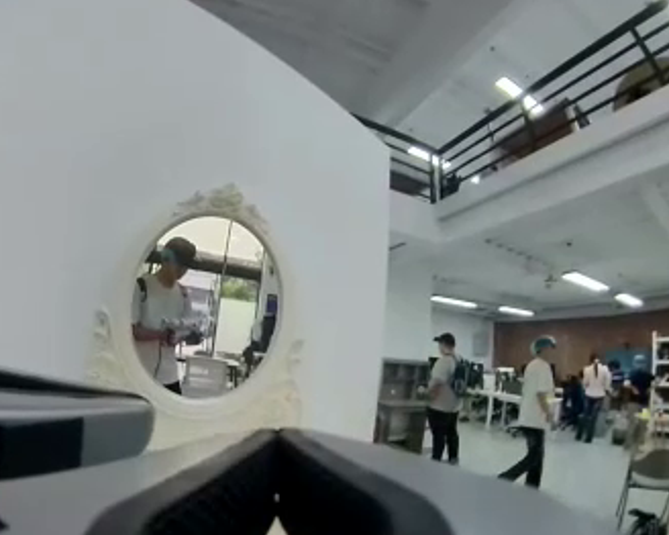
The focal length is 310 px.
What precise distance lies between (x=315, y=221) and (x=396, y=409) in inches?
139.86

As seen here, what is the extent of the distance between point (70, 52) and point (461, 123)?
5.556 m

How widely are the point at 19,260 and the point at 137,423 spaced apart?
1003 mm

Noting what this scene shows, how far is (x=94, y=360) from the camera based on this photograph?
2.219 ft

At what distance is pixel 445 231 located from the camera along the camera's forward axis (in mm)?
3459

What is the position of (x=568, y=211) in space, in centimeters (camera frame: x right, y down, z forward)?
(199.1, -47.3, 236.3)

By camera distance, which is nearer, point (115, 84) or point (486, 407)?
point (115, 84)

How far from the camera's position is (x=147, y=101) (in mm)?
869

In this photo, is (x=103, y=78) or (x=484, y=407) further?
(x=484, y=407)

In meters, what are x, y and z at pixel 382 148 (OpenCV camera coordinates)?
(0.222, -0.531, 1.345)

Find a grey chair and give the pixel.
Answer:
(647, 482)

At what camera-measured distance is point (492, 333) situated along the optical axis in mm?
5990

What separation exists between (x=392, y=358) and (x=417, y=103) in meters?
3.663

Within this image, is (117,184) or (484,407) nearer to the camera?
(117,184)

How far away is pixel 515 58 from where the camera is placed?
12.524ft

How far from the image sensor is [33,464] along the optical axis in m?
0.057

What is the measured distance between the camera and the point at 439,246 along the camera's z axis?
3.521 metres

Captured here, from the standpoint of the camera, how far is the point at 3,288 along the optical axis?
59.9 centimetres
